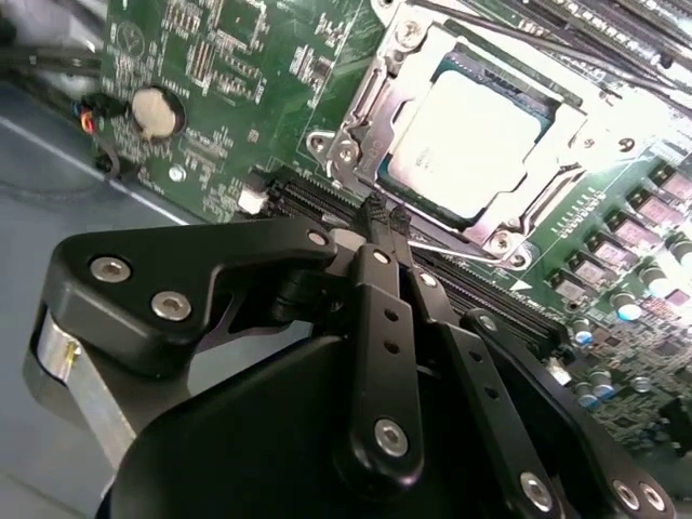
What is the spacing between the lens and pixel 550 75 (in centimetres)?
13.7

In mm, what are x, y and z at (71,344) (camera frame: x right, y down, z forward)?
(-45, 14, 70)

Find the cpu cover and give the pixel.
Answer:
(368, 114)

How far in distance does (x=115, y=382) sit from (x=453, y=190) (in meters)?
0.128

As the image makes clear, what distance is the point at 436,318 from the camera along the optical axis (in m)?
0.108

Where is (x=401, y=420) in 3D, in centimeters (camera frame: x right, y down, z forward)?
(0.9, 2.5, 6.6)

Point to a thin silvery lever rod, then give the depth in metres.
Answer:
(449,252), 0.179 metres

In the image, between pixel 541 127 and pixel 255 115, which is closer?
pixel 541 127

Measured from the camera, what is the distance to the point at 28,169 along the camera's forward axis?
181 millimetres

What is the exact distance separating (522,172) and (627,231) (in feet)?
0.142

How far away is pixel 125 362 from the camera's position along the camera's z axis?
68mm

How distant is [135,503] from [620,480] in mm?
82

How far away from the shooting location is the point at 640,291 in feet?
0.554

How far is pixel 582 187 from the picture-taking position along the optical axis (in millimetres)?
154

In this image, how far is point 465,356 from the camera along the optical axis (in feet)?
0.298

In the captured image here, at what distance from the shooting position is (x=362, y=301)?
93 mm

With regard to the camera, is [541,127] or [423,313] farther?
[541,127]

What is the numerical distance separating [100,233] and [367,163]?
0.105 meters

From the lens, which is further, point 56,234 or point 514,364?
point 56,234

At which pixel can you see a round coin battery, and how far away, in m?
(155, 111), 0.175 m
